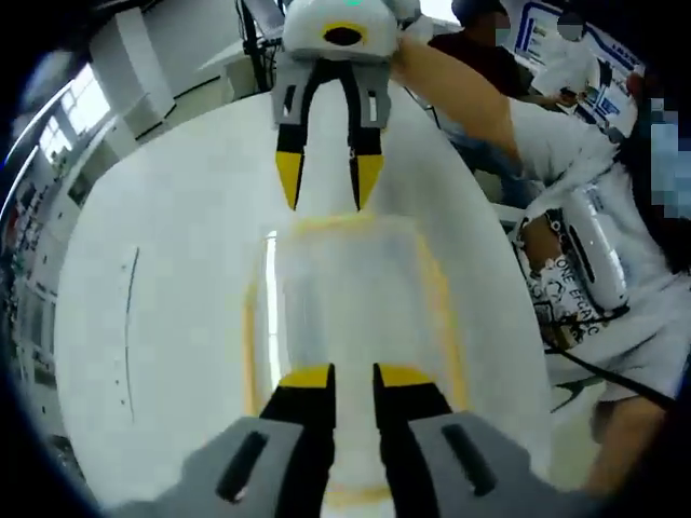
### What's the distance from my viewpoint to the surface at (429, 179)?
about 29.2 centimeters

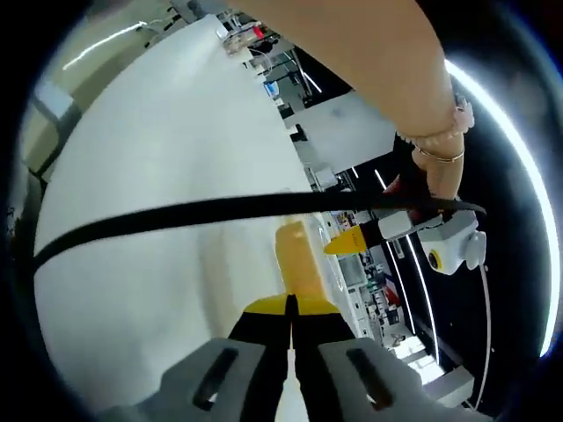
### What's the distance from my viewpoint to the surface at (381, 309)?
about 421.0 centimeters

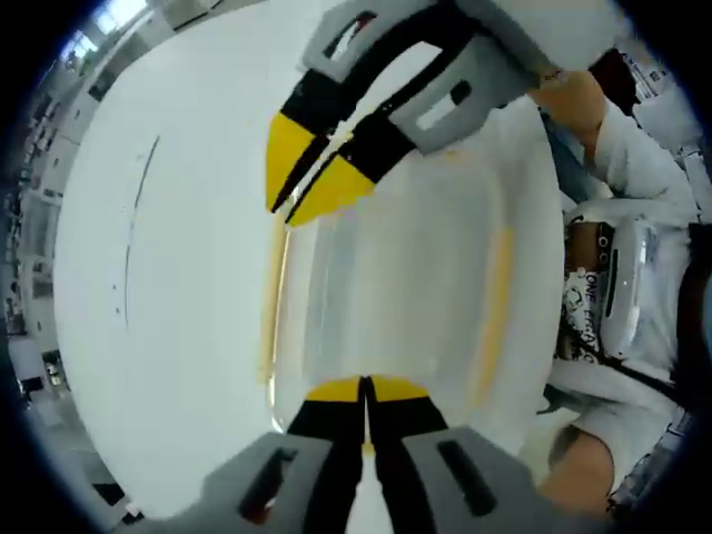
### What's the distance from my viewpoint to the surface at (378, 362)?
about 19.4 centimeters

